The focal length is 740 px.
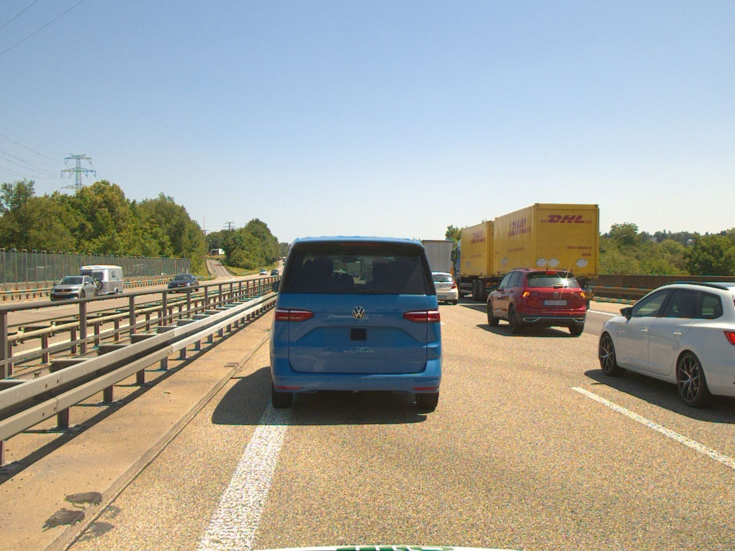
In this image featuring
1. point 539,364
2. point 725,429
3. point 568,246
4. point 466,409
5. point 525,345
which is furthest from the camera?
point 568,246

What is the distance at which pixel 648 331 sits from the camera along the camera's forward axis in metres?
10.1

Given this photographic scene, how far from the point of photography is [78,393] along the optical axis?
19.2 feet

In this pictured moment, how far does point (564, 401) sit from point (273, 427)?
358cm

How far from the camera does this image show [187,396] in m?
8.53

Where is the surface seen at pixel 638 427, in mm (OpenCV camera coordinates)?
(2736, 1458, 7531)

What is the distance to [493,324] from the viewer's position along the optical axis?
71.5ft

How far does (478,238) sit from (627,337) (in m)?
29.1

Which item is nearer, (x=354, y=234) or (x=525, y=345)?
(x=354, y=234)

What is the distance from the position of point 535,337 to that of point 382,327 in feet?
35.8

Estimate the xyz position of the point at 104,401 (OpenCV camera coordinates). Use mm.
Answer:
(-2886, 1319, 8118)

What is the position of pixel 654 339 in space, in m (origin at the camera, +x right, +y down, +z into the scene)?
(3.83, 0.82, 9.95)

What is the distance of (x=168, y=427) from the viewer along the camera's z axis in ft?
22.5

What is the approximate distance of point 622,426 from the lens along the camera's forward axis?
7561 millimetres

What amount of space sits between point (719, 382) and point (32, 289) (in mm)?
55765

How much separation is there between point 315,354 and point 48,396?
9.53ft

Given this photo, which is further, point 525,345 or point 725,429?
point 525,345

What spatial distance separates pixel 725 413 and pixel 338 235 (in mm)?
4719

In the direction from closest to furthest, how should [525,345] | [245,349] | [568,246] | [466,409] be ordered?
[466,409] < [245,349] < [525,345] < [568,246]

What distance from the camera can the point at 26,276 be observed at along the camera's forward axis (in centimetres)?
5819

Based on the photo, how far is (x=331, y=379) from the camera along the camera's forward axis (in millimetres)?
7551

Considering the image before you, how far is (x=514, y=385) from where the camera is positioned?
10.2 metres
